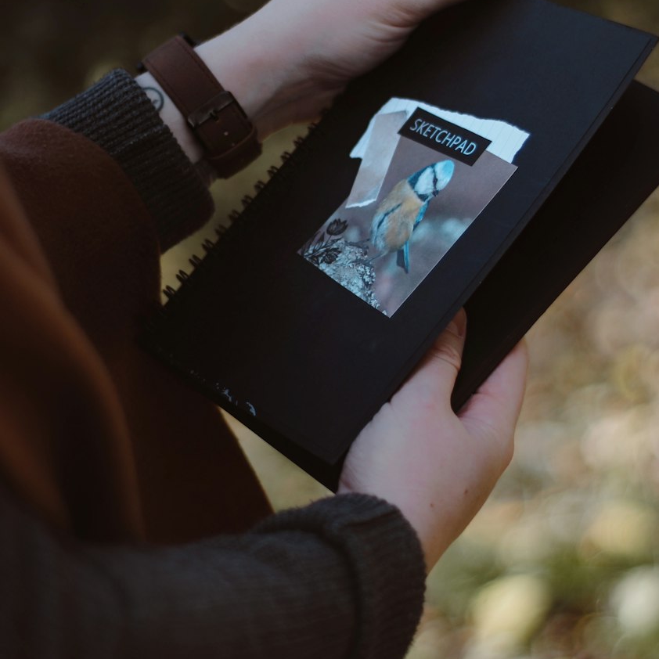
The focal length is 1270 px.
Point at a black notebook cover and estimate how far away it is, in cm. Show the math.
Position in the image: (425, 221)
Edges: (209, 395), (655, 38)
Size in the image = √((655 - 209)² + (395 - 38)²) = 571 px
True size ≈ 20.9 cm
Depth = focal length · true size / size in the image = 1270 · 20.9 / 571 = 46.5 cm
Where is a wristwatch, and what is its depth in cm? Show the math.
Position in the image: (204, 106)
Edges: (162, 45), (246, 165)
Size in the image = √((246 - 162)² + (165 - 45)²) = 146 px
True size ≈ 6.0 cm
Depth = focal length · true size / size in the image = 1270 · 6.0 / 146 = 52.2 cm
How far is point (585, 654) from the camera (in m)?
0.68
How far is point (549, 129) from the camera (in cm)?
45.5
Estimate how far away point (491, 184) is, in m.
0.45
